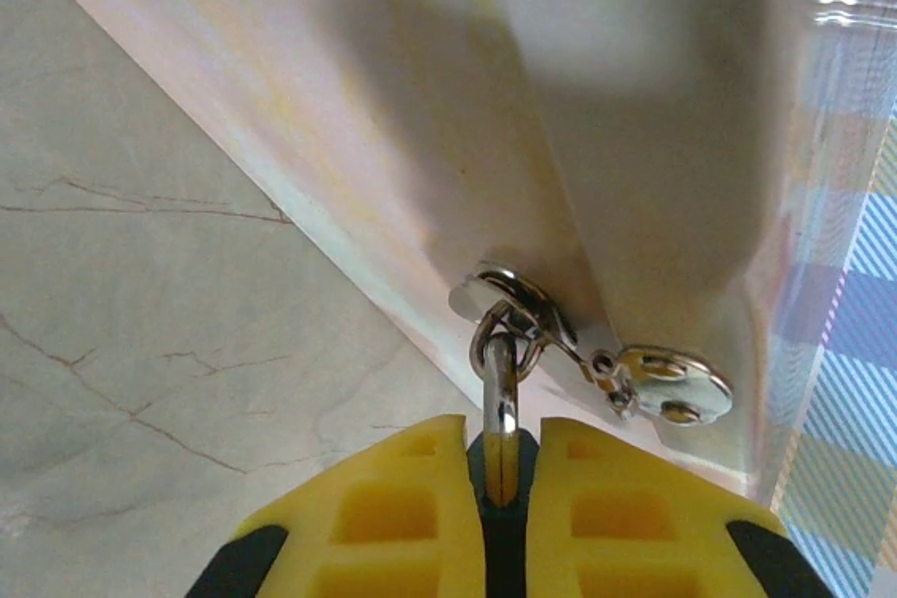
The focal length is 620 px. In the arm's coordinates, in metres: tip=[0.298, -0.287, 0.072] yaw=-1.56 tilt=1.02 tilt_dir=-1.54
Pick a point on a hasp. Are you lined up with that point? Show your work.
Hasp: at (633, 376)
Where the gripper would land if it went straight down: (266, 346)
Error right in the picture ~ 0.004 m
Error up in the picture ~ 0.019 m, ignoring height (the point only appears below the landing spot because of the viewpoint)
Picture right, in the arm's axes = (cos(yaw), sin(yaw)) = (cos(-1.56), sin(-1.56)) = (0.011, -1.000)
Picture up, in the arm's axes = (-sin(yaw), cos(yaw)) = (1.000, 0.011)
Move = error right * picture right + error up * picture up = 0.004 * (0.011, -1.000) + 0.019 * (1.000, 0.011) = (0.019, -0.004) m
New position = tip + move = (0.298, -0.287) + (0.019, -0.004) = (0.317, -0.291) m
Distance to move = sqrt(0.019**2 + (-0.004)**2) = 0.019 m
Lined up (within 0.02 m)? 0.019 < 0.02, so yes
